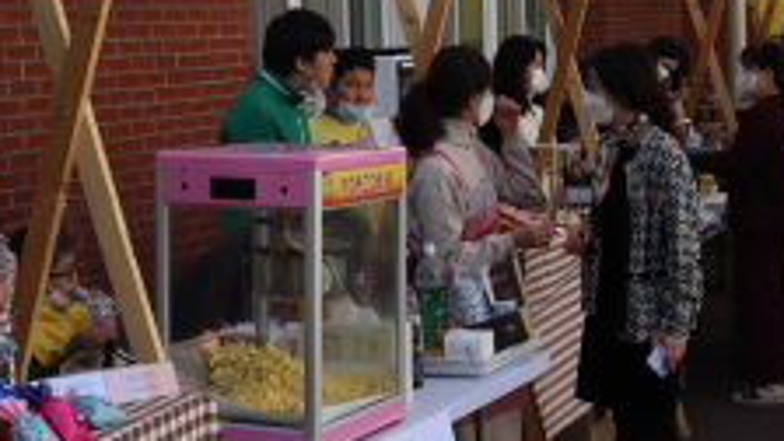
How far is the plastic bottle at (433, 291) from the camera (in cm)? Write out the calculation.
Endpoints: (427, 241), (437, 355)
Physical size ≈ 36.9 cm
Size in the image = √((437 − 427)² + (355 − 241)²) = 114 px
Focal length ≈ 1770 px
Depth = focal length × physical size ÷ size in the image = 1770 × 36.9 ÷ 114 = 572.9 cm
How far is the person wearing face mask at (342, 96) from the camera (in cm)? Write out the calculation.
Endpoints: (344, 49), (341, 145)
Physical size ≈ 40.1 cm
Size in the image = √((344 − 341)² + (145 − 49)²) = 96 px
Depth = focal length × physical size ÷ size in the image = 1770 × 40.1 ÷ 96 = 739.3 cm
